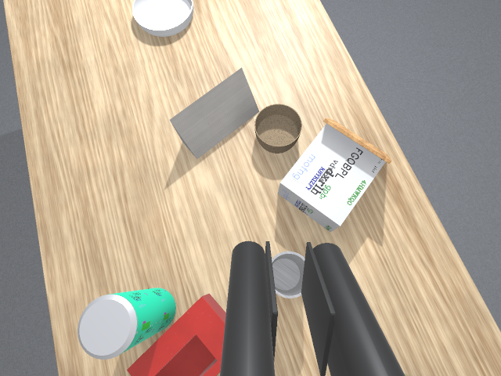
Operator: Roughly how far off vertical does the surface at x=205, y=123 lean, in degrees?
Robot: 29
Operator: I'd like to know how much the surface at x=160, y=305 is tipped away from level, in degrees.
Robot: 90
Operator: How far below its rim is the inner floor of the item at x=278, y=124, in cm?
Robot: 2.5
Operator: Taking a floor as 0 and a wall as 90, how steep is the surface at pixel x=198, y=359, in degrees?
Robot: 0
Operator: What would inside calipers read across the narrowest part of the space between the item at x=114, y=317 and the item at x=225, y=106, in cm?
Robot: 18.7
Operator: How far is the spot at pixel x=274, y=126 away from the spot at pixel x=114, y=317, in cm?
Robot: 31.8
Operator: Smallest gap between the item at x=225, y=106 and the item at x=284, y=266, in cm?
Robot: 18.4
